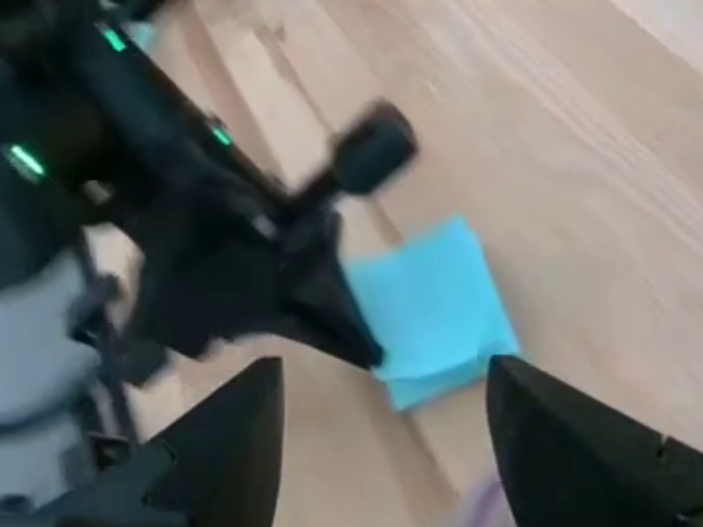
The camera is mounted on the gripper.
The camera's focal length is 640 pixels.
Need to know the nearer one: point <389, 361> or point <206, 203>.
point <206, 203>
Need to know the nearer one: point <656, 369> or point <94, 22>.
point <94, 22>
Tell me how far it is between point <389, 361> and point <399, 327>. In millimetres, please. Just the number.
20
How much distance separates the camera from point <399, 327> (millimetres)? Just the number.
351
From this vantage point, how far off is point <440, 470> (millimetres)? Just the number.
343
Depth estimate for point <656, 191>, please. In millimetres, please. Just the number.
346
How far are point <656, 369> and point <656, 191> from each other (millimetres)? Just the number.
96
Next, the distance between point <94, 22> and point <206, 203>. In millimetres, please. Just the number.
81
